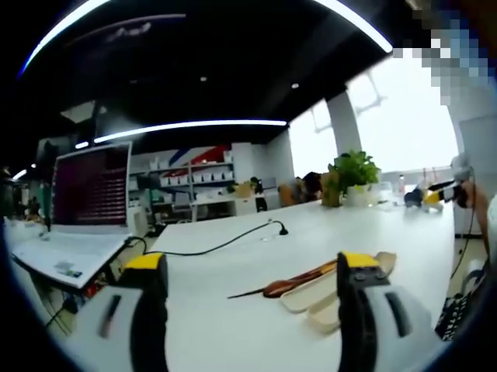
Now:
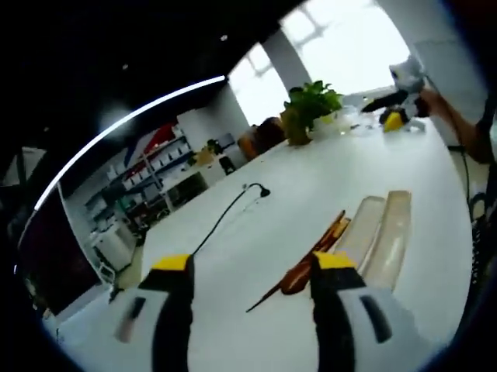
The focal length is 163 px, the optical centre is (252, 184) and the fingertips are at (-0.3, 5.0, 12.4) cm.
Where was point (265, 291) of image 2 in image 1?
[250, 290]
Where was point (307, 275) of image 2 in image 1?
[287, 289]
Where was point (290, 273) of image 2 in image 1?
[276, 283]
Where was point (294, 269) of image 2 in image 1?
[280, 282]
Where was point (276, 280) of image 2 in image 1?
[263, 286]
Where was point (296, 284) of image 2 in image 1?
[276, 292]
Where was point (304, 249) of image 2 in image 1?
[294, 274]
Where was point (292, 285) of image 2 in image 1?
[273, 292]
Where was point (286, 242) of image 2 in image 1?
[283, 266]
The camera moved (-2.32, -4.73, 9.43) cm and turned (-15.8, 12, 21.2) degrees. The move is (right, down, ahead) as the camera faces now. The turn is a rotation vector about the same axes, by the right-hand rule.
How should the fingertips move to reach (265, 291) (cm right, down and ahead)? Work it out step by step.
Match in image 1: (250, 290)
Lens distortion: noticeable, but triangulation still works here
Corrected for the turn = (250, 290) rotated by (15.8, -12, -21.2) degrees = (245, 236)
Disparity in y = 236 − 291 = -55 px
Pixels from centre = 236 − 184 = 52 px
Depth = (focal length × move down − pixels from centre × move ahead) / disparity = (163 × (-4.73) − 52 × 9.43) / (-55) = (-770.99 − 490.36) / (-55) = -1261.35 / (-55) = 22.9 cm
Right of the camera ≈ 2.2 cm
Down from the camera ≈ 18.0 cm
From the fingertips = (right, down, depth) − fingertips = (2.2, 18.0, 22.9) − (-0.3, 5.0, 12.4) = (2.5, 13.0, 10.5) cm
Between the fingers? no
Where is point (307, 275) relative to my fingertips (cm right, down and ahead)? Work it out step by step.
Match in image 1: (287, 289)
Lens distortion: noticeable, but triangulation still works here
Corrected for the turn = (287, 289) rotated by (15.8, -12, -21.2) degrees = (274, 221)
Disparity in y = 221 − 275 = -54 px
Pixels from centre = 221 − 184 = 37 px
Depth = (focal length × move down − pixels from centre × move ahead) / disparity = (163 × (-4.73) − 37 × 9.43) / (-54) = (-770.99 − 348.91) / (-54) = -1119.9 / (-54) = 20.7 cm
Right of the camera ≈ 8.3 cm
Down from the camera ≈ 13.7 cm
From the fingertips = (right, down, depth) − fingertips = (8.3, 13.7, 20.7) − (-0.3, 5.0, 12.4) = (8.6, 8.7, 8.3) cm
Between the fingers? no
